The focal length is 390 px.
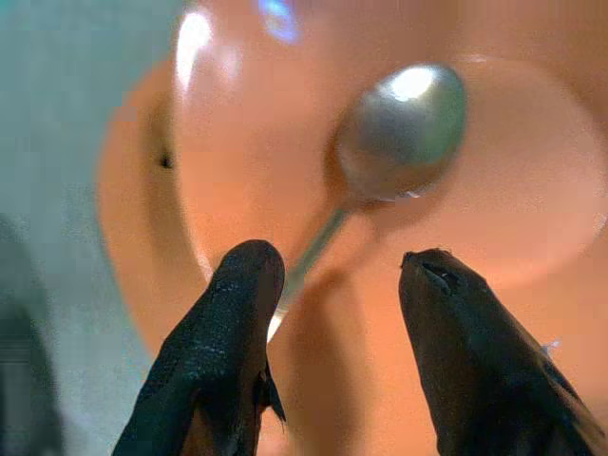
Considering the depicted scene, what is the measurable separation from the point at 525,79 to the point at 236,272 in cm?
13.8

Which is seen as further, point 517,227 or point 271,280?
point 517,227

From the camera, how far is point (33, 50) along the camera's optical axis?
0.728 feet

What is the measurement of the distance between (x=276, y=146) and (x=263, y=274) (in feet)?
0.256

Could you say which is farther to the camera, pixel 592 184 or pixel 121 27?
pixel 121 27

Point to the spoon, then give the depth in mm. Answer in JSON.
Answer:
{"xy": [399, 133], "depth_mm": 145}

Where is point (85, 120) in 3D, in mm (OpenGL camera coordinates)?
(-116, 56, -202)

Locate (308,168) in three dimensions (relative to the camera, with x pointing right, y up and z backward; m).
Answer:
(0.001, 0.023, -0.153)

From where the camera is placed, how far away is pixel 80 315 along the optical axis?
0.638 feet

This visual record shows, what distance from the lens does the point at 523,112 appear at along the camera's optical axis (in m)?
0.149

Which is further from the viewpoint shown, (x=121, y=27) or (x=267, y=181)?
(x=121, y=27)

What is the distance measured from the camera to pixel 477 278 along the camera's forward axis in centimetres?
7.9

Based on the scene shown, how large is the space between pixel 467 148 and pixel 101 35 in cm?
19.8

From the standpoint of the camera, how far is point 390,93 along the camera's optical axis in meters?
0.147

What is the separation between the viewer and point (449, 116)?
0.473 ft

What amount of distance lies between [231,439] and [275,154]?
0.106 meters

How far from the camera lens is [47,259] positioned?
0.204m

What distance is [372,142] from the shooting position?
146 millimetres
